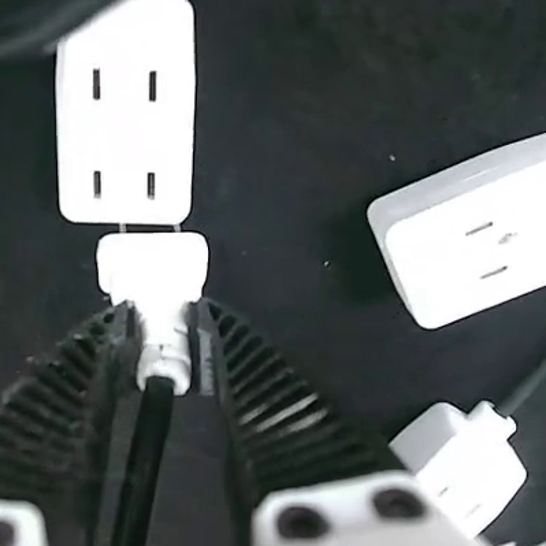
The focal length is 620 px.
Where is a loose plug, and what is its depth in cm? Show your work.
Position in the image: (461, 457)
Edges: (428, 409), (511, 500)
Size in pixels = √((511 - 428)² + (500 - 409)²) = 123 px
Real size ≈ 3.7 cm
Distance = focal length · real size / size in pixels = 620 · 3.7 / 123 = 18.7 cm
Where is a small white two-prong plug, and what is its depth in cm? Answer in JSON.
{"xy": [153, 274], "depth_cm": 13.2}
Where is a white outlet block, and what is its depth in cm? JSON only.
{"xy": [123, 115], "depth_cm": 13.4}
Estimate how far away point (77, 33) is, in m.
0.130
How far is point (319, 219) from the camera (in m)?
0.160
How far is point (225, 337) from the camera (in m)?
0.112
